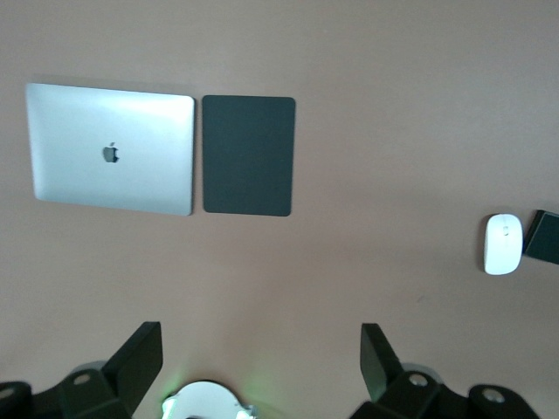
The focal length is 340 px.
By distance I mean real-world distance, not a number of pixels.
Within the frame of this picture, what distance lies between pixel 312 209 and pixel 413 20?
34.9cm

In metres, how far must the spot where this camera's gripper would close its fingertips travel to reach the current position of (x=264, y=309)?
0.519

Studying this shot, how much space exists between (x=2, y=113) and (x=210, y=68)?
396 millimetres

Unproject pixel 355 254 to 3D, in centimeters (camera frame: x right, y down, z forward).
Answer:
(13.7, 7.6, 62.9)

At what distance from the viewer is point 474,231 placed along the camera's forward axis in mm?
605

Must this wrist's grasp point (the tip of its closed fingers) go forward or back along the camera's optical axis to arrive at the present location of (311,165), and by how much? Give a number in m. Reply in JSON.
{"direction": "forward", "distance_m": 0.433}

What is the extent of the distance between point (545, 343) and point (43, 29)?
3.535ft

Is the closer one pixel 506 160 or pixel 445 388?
pixel 445 388

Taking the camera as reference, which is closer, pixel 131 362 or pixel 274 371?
pixel 131 362

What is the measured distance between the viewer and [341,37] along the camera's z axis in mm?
549

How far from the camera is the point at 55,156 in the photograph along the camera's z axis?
2.034ft

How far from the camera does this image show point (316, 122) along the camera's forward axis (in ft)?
1.905

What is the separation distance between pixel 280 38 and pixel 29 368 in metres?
0.856

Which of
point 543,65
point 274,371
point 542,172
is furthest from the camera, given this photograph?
point 274,371

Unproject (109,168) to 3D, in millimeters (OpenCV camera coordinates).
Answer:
(-316, -83, 616)

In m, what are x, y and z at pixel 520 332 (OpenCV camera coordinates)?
(0.456, 0.228, 0.643)

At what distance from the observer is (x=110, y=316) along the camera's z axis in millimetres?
693

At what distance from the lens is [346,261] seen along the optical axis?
2.078 feet

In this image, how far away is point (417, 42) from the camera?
54.3cm

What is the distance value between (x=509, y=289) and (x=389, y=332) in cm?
23.6

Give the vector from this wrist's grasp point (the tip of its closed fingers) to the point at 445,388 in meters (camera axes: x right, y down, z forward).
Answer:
(0.062, -0.007, -0.059)

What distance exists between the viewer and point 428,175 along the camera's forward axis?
588 mm

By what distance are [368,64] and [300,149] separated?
6.98 inches

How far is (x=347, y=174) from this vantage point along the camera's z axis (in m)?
0.597

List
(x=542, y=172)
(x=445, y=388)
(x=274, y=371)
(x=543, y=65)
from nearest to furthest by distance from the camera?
(x=445, y=388), (x=543, y=65), (x=542, y=172), (x=274, y=371)

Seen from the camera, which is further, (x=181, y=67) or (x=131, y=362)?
(x=181, y=67)

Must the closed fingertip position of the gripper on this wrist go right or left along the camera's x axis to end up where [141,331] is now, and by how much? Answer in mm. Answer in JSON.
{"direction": "left", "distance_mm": 47}
